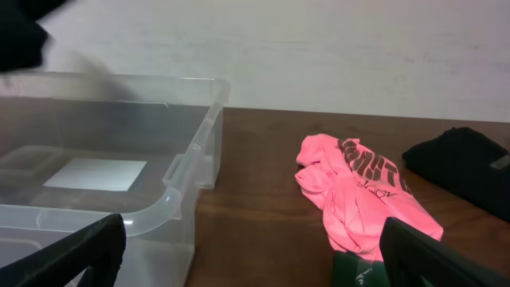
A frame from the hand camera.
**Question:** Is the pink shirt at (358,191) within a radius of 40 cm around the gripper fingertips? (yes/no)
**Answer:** Yes

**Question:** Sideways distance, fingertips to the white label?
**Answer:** Maybe 22.9 cm to the left.

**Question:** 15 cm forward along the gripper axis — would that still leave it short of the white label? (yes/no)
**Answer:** Yes

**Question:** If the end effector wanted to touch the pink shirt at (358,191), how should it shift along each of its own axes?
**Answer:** It's 12.5 cm to the right, 11.0 cm down and 18.4 cm forward.

